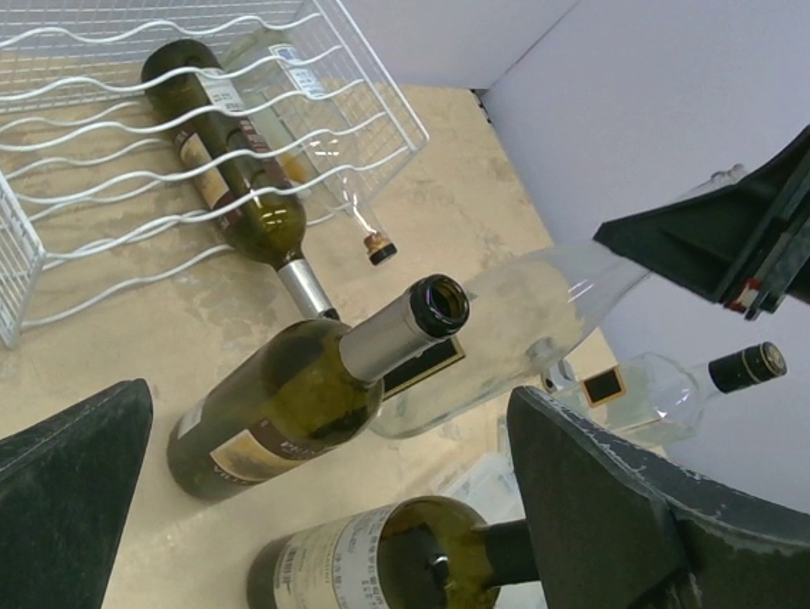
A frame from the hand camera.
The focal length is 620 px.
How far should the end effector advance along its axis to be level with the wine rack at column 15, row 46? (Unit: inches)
13.4
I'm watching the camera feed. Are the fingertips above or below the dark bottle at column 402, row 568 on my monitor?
above
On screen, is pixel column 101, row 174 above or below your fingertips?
above
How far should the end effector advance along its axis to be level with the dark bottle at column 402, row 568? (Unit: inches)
1.0
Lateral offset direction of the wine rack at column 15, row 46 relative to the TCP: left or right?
left
